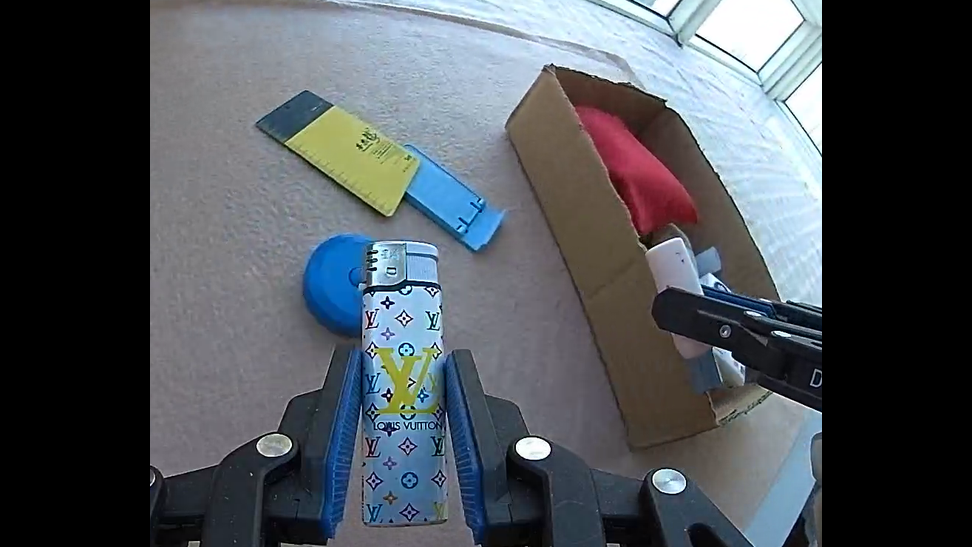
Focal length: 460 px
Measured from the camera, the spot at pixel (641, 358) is 24.7 cm away.
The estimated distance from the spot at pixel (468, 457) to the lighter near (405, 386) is 3.9 cm.
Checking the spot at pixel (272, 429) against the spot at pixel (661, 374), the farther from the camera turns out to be the spot at pixel (661, 374).
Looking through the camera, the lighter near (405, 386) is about 11.6 cm away.
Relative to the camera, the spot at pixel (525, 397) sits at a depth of 23.6 cm.
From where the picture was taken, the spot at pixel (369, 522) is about 10.3 cm away.
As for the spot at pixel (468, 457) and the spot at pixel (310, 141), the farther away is the spot at pixel (310, 141).
